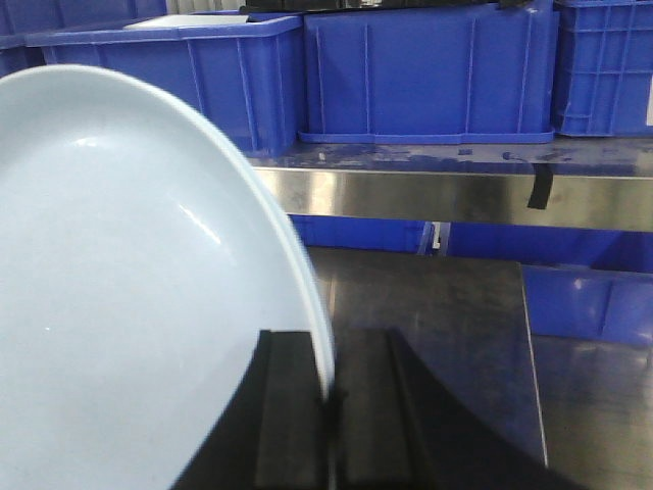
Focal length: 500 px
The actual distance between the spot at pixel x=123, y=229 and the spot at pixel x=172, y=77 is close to 0.554 meters.
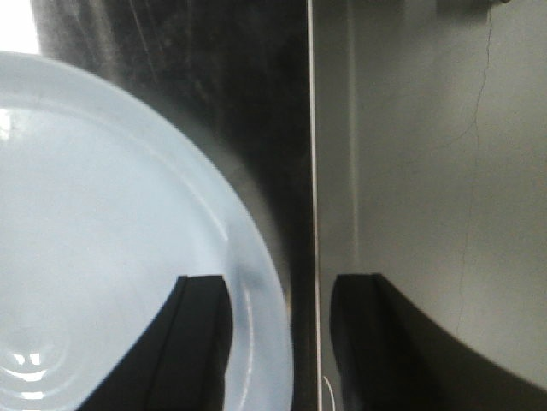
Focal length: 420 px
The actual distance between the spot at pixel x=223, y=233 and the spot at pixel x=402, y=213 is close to 0.816 meters.
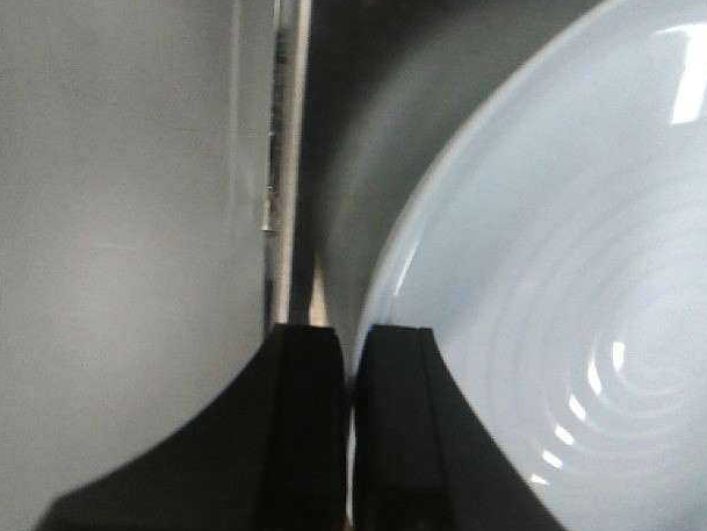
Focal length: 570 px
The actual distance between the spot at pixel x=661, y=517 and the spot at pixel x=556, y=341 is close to 0.066 meters.
